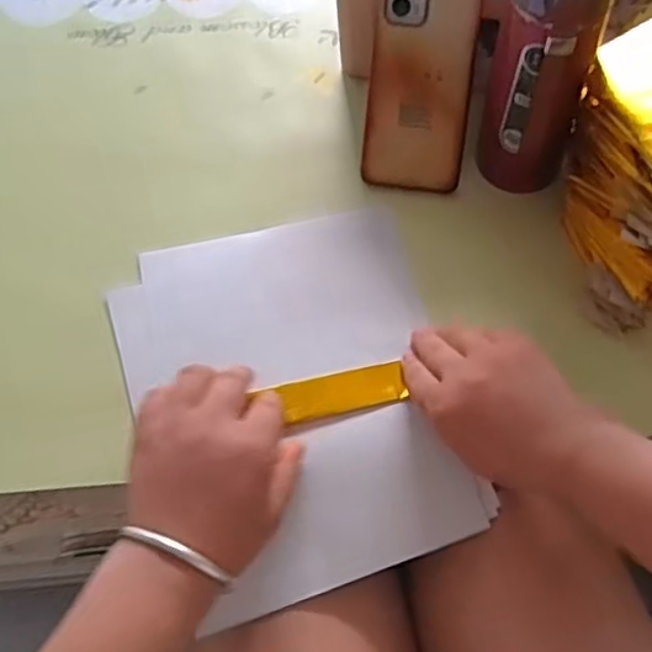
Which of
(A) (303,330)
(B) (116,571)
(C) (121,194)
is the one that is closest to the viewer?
(B) (116,571)

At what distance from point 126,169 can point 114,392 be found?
18.1 centimetres

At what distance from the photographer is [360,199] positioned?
22.82 inches

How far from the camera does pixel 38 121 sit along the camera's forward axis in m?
0.640

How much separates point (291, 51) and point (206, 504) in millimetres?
422

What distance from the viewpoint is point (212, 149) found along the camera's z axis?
0.621 m

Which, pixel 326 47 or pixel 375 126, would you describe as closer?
pixel 375 126

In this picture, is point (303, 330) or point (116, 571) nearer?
point (116, 571)

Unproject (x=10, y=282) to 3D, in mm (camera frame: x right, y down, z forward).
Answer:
(-234, -32, 591)

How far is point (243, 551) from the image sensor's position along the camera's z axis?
1.336 feet

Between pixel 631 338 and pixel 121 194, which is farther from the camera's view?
pixel 121 194

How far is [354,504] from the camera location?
18.79 inches

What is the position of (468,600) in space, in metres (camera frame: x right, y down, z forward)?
(0.090, 0.172, 0.466)

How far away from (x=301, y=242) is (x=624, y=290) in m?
0.228

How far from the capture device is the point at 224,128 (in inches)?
24.78

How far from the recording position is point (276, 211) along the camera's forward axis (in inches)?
23.22

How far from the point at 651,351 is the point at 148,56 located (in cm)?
48.1

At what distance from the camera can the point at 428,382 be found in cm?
45.6

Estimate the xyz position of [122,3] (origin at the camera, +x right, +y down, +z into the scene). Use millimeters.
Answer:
(-181, -290, 701)

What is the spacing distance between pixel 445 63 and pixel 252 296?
0.724 ft

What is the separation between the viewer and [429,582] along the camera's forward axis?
0.475m

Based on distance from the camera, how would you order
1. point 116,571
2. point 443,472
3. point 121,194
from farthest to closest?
point 121,194 > point 443,472 > point 116,571

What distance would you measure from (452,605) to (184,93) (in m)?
0.456
